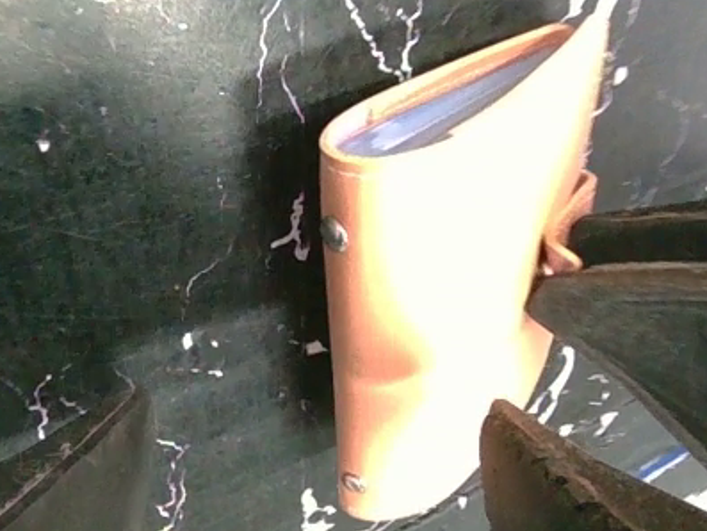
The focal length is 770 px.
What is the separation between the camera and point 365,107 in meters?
0.140

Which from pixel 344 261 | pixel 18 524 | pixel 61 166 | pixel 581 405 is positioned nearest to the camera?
pixel 18 524

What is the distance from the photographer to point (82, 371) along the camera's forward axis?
0.475ft

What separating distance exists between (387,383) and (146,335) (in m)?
0.050

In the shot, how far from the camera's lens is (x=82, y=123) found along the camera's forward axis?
0.395 ft

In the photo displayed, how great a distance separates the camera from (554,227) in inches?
6.95

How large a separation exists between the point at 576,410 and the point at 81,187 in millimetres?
213

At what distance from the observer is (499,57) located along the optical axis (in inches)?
5.96

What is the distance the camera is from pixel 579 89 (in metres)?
0.159

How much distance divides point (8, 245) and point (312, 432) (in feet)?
0.323

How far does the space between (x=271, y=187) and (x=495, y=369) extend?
0.231 feet

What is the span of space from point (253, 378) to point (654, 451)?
25.0cm

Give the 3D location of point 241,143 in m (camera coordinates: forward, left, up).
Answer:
(0.139, 0.020, 0.022)

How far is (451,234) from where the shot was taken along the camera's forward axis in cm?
14.5

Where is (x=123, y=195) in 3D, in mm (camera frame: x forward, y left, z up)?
(131, 39, 12)

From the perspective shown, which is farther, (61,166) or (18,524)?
(61,166)

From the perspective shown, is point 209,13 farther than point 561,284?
No

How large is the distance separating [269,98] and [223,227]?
0.026 m

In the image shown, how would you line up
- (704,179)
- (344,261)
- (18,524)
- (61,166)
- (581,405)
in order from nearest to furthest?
(18,524) < (61,166) < (344,261) < (704,179) < (581,405)

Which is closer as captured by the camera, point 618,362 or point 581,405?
point 618,362

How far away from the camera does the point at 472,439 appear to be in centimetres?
18.7

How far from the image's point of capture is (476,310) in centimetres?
16.2

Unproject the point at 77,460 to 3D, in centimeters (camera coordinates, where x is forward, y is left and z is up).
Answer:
(10.2, 3.8, -2.7)
